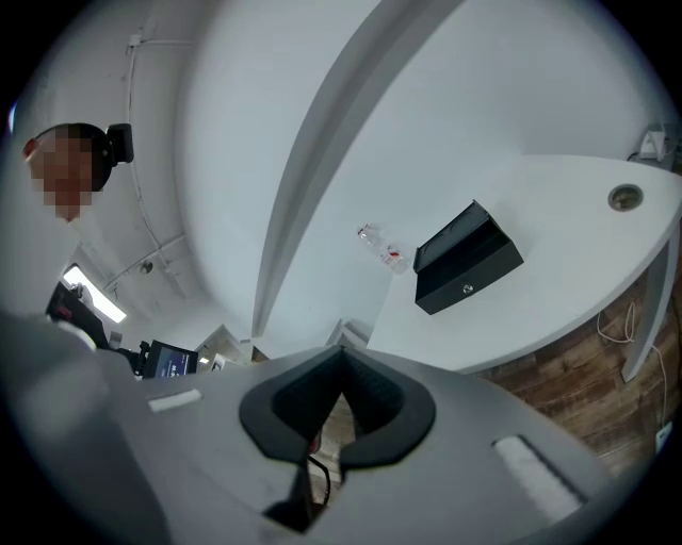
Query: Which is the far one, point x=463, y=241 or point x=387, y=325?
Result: Point x=387, y=325.
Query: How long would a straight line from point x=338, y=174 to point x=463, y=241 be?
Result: About 0.605 m.
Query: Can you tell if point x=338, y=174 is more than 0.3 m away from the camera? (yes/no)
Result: Yes.
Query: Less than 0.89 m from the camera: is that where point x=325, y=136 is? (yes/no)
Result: Yes.
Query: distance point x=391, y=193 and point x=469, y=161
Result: About 0.338 m.
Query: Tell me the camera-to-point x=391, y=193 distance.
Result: About 0.640 m.
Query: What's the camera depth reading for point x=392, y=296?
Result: About 0.645 m.
